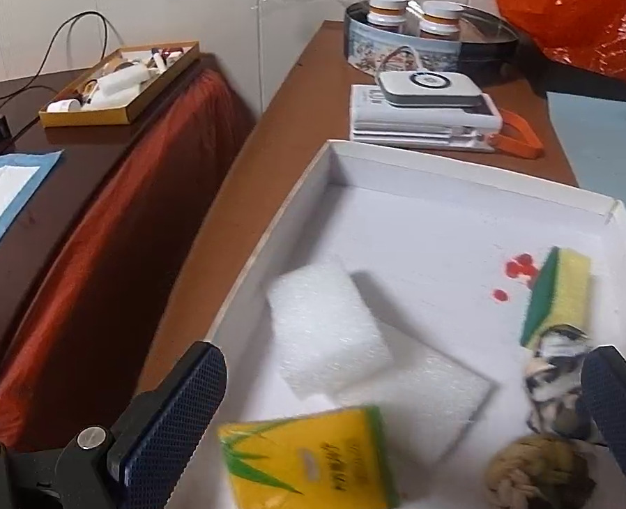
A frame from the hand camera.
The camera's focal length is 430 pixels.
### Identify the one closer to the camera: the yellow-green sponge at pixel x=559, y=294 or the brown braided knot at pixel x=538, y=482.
brown braided knot

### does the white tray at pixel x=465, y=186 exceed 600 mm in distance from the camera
no

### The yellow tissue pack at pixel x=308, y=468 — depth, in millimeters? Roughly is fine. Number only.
167

